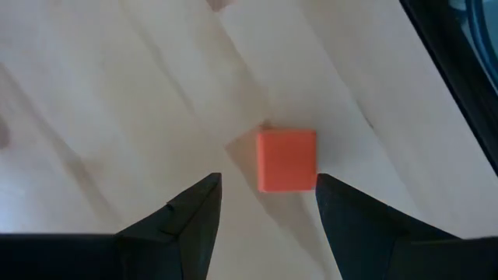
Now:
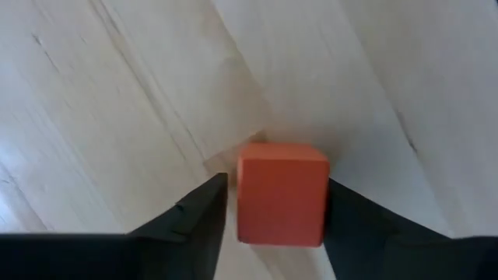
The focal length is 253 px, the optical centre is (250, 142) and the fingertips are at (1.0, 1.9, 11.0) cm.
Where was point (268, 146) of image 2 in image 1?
[274, 131]
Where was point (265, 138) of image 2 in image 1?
[270, 125]
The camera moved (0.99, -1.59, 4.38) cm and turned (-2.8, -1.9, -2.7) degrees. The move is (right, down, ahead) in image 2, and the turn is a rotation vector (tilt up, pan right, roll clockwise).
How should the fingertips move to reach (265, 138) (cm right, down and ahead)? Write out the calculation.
Match in image 1: (270, 125)
Lens distortion: small
Corrected for the turn = (270, 125) rotated by (2.8, 1.9, 2.7) degrees = (280, 114)
Parallax in y = 114 - 138 = -24 px
Pixels from centre = 114 - 142 = -28 px
Depth = (focal length × move down - pixels from centre × move ahead) / parallax = (253 × (-1.59) - (-28) × 4.38) / (-24) = (-402.27 - (-122.64)) / (-24) = -279.63 / (-24) = 11.7 cm
Right of the camera = (x - centre x) × depth / focal length = (265 - 250) × 11.7 / 253 = 0.7 cm
Down from the camera = (y - centre y) × depth / focal length = (138 - 142) × 11.7 / 253 = -0.2 cm
Offset = (right, down, depth) - fingertips = (0.7, -0.2, 11.7) - (1.0, 1.9, 11.0) = (-0.3, -2.1, 0.7) cm
Would the fingertips close on that exact spot? maybe
